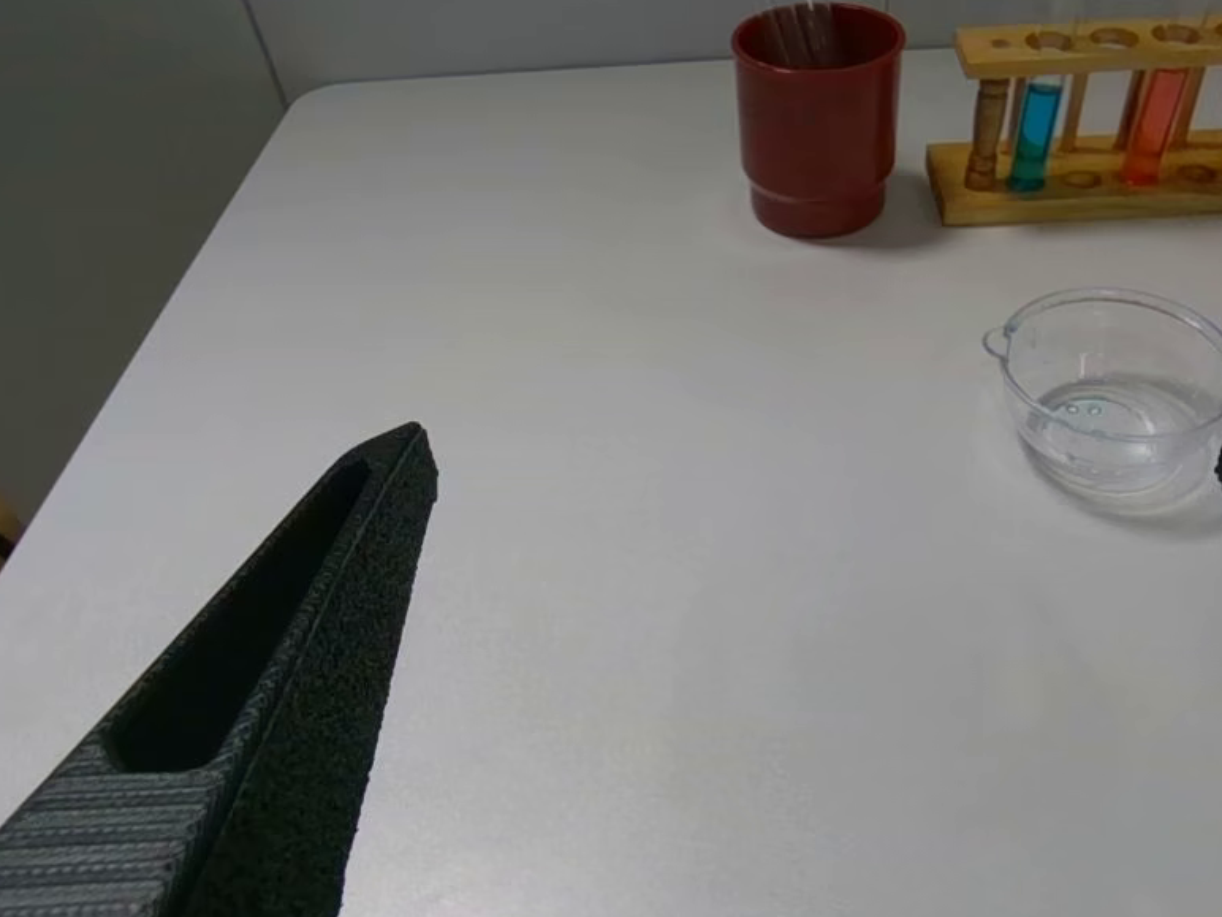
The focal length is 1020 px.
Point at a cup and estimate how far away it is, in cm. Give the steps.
Pixel: (817, 114)
Opposite edges: (739, 128), (896, 114)
Size in pixels = √((896 − 739)² + (128 − 114)²) = 158 px
True size ≈ 7.4 cm
Depth = focal length × true size / size in pixels = 1020 × 7.4 / 158 = 47.8 cm
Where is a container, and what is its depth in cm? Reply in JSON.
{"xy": [1119, 363], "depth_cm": 42.4}
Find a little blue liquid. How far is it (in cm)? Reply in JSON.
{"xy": [1042, 94], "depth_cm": 47.2}
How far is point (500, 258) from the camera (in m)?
0.507
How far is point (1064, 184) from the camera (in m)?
0.504
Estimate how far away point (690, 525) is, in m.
0.380
